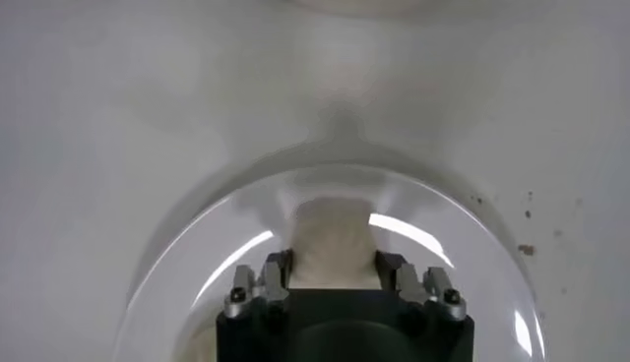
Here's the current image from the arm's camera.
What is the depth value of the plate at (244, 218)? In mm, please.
Roughly 242mm
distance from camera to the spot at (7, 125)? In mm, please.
Roughly 244mm
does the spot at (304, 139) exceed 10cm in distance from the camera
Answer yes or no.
Yes
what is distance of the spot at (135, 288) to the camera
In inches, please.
Roughly 9.7in
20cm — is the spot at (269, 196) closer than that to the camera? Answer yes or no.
No
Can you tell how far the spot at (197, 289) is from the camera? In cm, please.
Roughly 24.2cm
